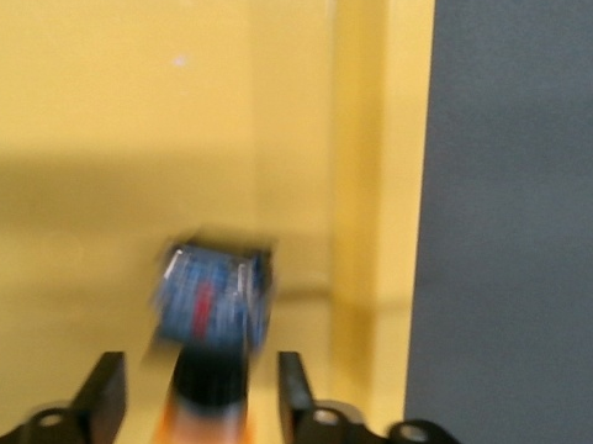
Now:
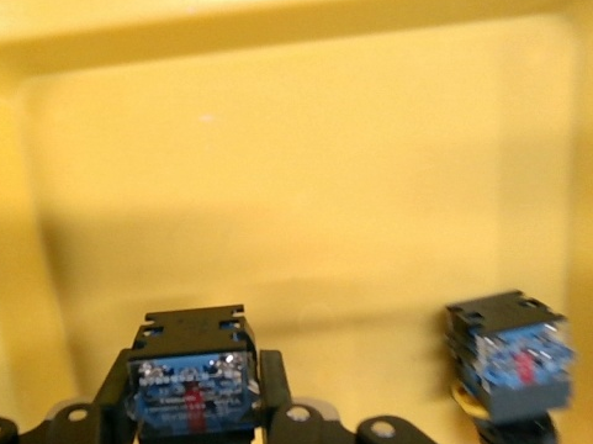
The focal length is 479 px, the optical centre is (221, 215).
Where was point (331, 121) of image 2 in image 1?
[57, 26]
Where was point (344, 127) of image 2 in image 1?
[73, 35]
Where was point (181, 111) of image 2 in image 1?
out of view
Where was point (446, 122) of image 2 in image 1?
[191, 36]
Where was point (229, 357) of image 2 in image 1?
moved
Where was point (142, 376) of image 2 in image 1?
moved
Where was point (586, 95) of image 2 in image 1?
[342, 15]
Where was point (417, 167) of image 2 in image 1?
[160, 85]
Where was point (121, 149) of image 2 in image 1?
out of view
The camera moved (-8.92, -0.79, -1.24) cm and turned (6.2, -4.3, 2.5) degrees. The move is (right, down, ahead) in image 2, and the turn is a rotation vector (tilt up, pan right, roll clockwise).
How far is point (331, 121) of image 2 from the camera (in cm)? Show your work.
Same point in image 1: (57, 26)
Lens distortion: small
Corrected for the turn = (57, 26) rotated by (-6.2, 4.3, -2.5) degrees = (95, 93)
Parallax in x = 95 − 331 = -236 px
Pixels from centre = 95 − 221 = -126 px
Depth = (focal length × move right − pixels from centre × move ahead) / parallax = (479 × (-8.92) − (-126) × (-1.24)) / (-236) = (-4272.68 − 156.24) / (-236) = -4428.92 / (-236) = 18.8 cm
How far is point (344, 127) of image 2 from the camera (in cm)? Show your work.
Same point in image 1: (73, 35)
Lens distortion: small
Corrected for the turn = (73, 35) rotated by (-6.2, 4.3, -2.5) degrees = (110, 100)
Parallax in x = 110 − 344 = -234 px
Pixels from centre = 110 − 221 = -111 px
Depth = (focal length × move right − pixels from centre × move ahead) / parallax = (479 × (-8.92) − (-111) × (-1.24)) / (-234) = (-4272.68 − 137.64) / (-234) = -4410.32 / (-234) = 18.8 cm
